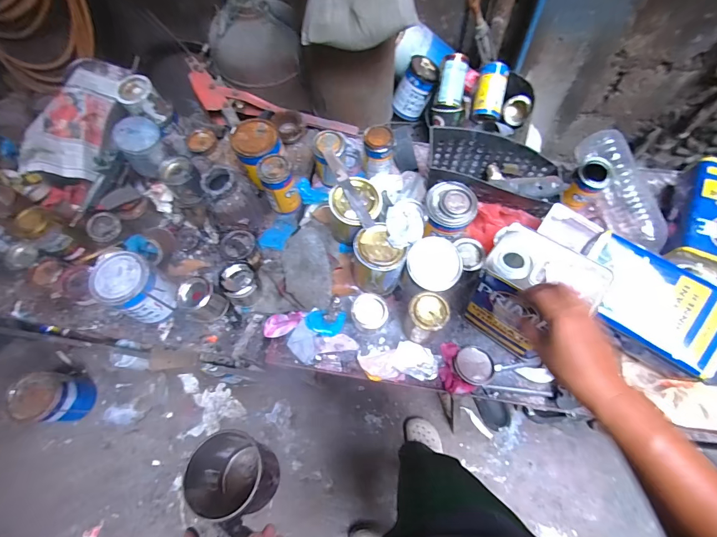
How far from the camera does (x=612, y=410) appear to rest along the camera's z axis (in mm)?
355

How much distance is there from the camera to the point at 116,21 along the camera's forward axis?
1.06 meters

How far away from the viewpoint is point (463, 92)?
3.139ft

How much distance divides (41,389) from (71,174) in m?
0.81

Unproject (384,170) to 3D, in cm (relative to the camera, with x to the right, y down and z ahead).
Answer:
(6.1, -22.8, 83.7)

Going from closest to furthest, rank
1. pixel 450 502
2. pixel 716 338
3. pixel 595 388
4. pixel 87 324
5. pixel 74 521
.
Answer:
pixel 595 388 < pixel 450 502 < pixel 716 338 < pixel 87 324 < pixel 74 521

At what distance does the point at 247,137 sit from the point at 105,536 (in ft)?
4.41

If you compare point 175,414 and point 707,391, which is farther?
point 175,414

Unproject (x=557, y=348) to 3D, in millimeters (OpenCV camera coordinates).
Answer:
(220, 88, 398)

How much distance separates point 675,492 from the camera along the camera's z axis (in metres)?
0.31

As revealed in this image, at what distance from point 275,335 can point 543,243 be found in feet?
1.71

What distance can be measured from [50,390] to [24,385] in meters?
0.08

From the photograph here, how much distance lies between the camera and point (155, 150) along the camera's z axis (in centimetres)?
69.1

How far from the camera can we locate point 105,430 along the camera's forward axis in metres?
1.28

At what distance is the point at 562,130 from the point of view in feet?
4.19

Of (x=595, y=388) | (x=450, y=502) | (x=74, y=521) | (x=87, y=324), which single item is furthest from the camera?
(x=74, y=521)

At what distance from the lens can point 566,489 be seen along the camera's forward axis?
118.7cm

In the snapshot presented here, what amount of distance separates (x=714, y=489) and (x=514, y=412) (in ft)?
3.46

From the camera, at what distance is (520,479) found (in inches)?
47.23

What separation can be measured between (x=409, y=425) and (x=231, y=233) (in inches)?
35.78

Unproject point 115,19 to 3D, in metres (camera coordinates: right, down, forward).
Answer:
(-0.712, -0.729, 1.051)

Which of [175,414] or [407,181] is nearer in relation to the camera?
[407,181]

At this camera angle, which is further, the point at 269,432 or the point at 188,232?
the point at 269,432
